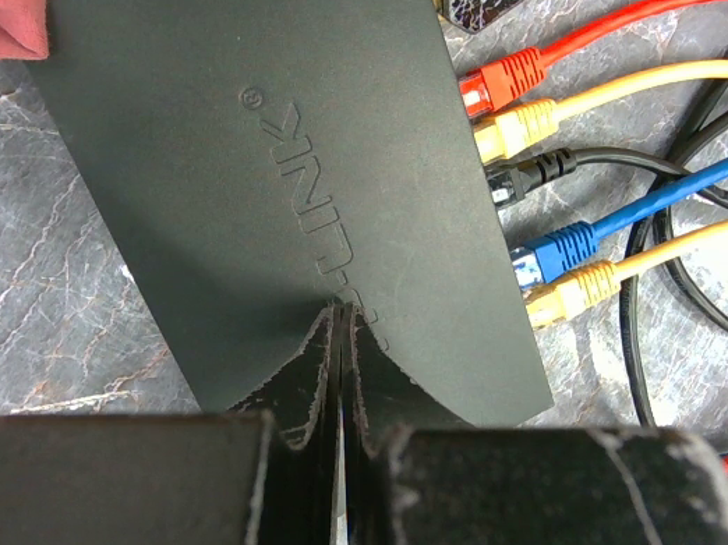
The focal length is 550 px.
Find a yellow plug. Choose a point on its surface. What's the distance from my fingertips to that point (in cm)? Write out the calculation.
Where the fingertips would meet: pixel (342, 320), depth: about 14.9 cm
Yellow plug: pixel (555, 301), depth: about 17.7 cm
Forward = object depth - fingertip depth = 17.7 - 14.9 = 2.8 cm
Right of the fingertips: about 6.9 cm
Down from the fingertips: about -0.2 cm
Distance = sqrt(forward^2 + right^2 + down^2) = sqrt(2.8^2 + 6.9^2 + (-0.2)^2) = 7.4 cm
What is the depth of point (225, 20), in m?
0.132
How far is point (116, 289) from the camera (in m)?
0.162
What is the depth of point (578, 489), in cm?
3.1
